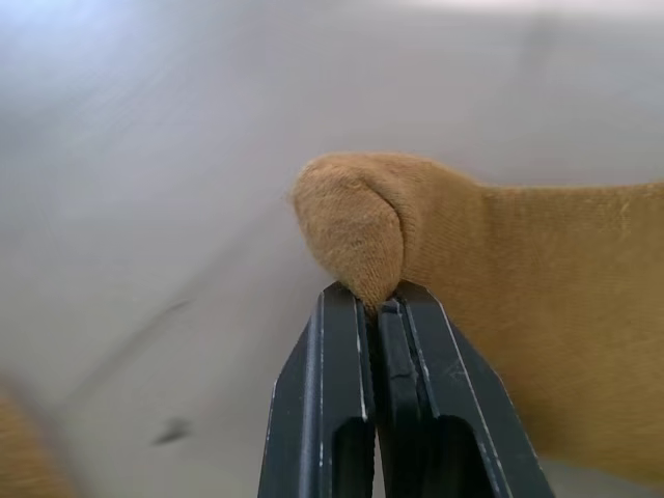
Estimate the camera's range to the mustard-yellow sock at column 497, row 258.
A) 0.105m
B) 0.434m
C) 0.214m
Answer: A)
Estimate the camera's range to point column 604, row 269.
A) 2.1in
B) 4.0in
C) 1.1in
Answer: B)
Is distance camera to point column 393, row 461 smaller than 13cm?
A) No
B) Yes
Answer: B)
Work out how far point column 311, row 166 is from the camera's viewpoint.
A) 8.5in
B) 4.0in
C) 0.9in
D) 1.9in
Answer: B)
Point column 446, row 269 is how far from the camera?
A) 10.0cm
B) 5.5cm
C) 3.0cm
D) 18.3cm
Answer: A)
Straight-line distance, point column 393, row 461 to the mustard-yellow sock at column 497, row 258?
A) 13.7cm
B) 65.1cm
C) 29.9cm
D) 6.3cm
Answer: D)
